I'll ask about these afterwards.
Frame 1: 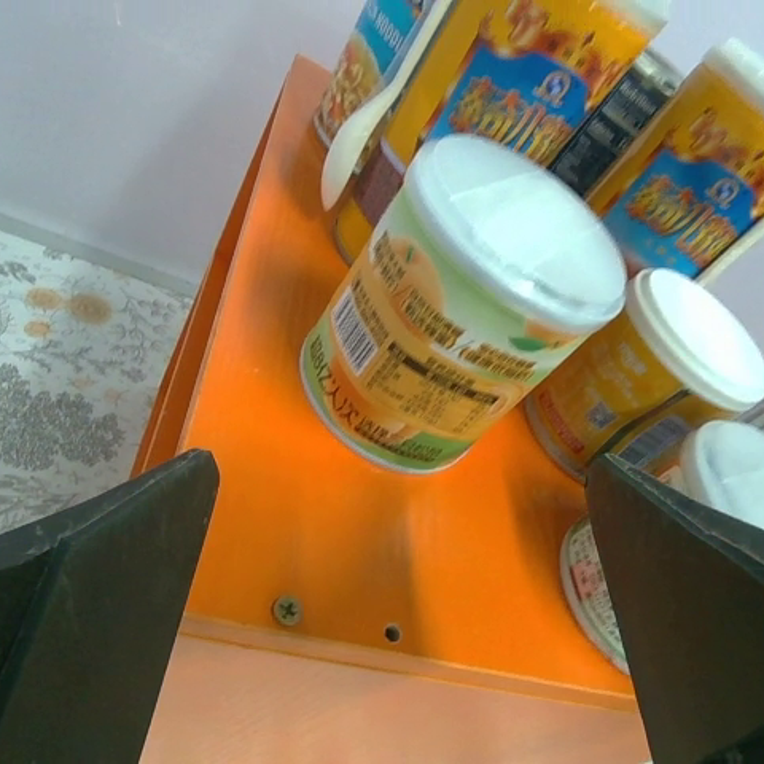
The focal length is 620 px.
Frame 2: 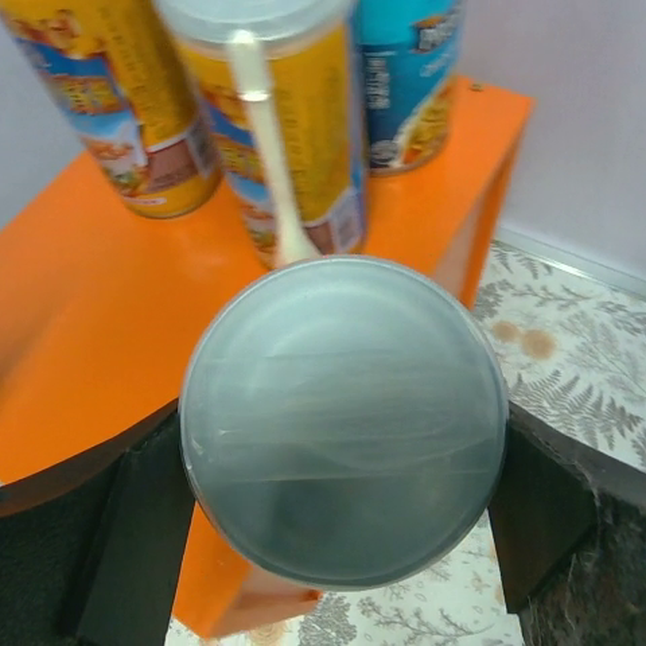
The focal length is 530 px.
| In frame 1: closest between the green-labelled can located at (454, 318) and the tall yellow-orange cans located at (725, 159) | The green-labelled can |
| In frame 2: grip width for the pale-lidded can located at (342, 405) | 7 centimetres |
